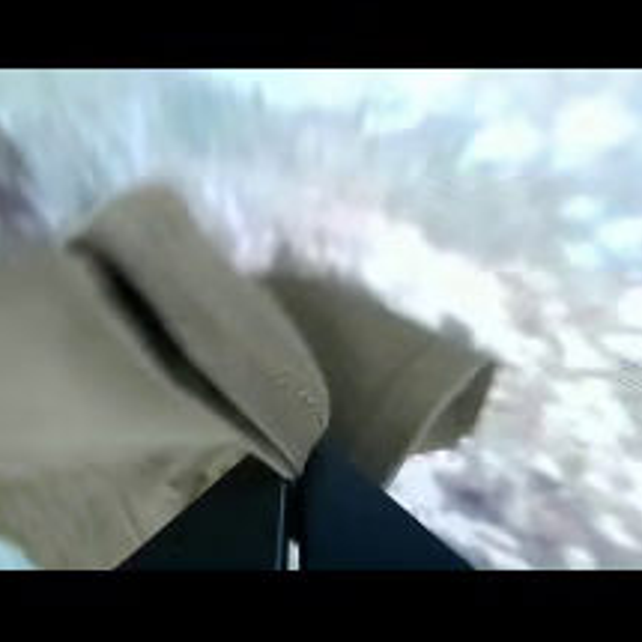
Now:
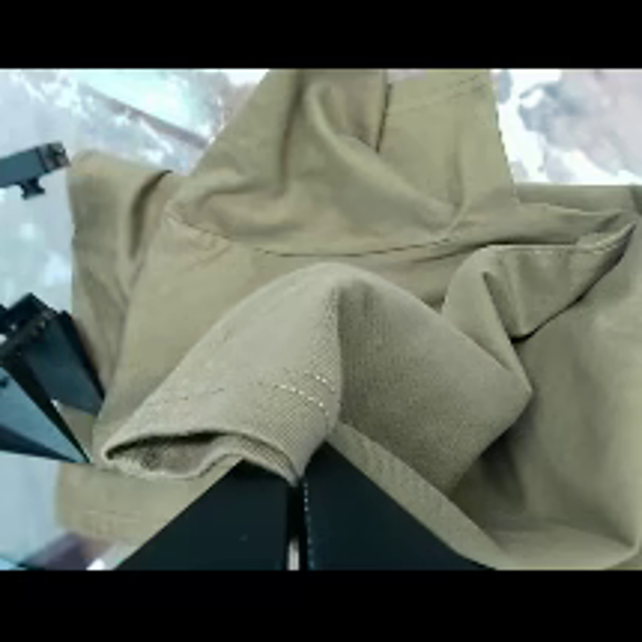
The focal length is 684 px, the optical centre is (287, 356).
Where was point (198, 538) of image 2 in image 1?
on the gripper
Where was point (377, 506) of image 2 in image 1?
on the gripper
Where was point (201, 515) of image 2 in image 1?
on the gripper
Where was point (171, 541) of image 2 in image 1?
on the gripper
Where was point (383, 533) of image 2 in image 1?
on the gripper
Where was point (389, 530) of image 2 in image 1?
on the gripper
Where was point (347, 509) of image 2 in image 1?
on the gripper
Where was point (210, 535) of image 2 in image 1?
on the gripper
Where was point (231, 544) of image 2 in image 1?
on the gripper
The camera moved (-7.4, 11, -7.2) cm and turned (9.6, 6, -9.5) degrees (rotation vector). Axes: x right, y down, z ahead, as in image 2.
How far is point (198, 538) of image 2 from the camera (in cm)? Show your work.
Same point in image 1: it moves with the camera, so can't triangulate
Depth by eye ≈ 13.0 cm
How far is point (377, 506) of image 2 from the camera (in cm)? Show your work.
Same point in image 1: it moves with the camera, so can't triangulate
Depth by eye ≈ 14.3 cm
